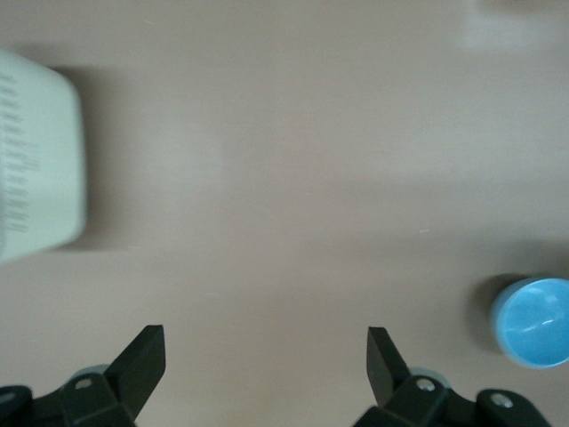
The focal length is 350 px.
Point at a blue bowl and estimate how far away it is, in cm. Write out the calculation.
Pixel: (533, 323)
Opposite edges: (529, 277), (529, 366)
Apparent size = 366 - 277 = 89 px
Actual size ≈ 13.0 cm
Distance from the camera = focal length × actual size / apparent size = 350 × 13.0 / 89 = 51.1 cm
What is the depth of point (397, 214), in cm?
52.1
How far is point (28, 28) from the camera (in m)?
0.48
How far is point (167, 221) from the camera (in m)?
0.52
